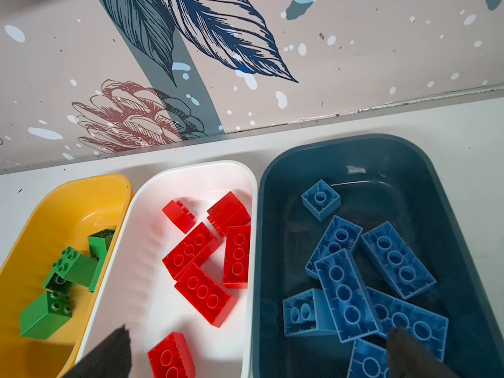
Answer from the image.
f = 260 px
Estimate how far the white plastic tub @ [141, 303] sits to the left or right of the gripper tips. Answer in metres.
=> 0.135 m to the left
Is the dark teal plastic tub @ [381, 173] positioned less than 0.44 m from the arm's fingertips?
=> yes
What is the lateral distance, with direction, from the gripper tips to the small blue plastic studded brick @ [322, 201] in metres?
=> 0.078 m to the right
Is the blue oblong lego @ [401, 268] on the left or right of the gripper as seen in the photo?
=> right
Estimate how much forward motion is left before the fingertips draw even with the blue oblong lego @ [401, 268]. Answer in metres.
=> 0.117 m
Distance of the white plastic tub @ [141, 303] from the lens in metres?
=> 0.302 m
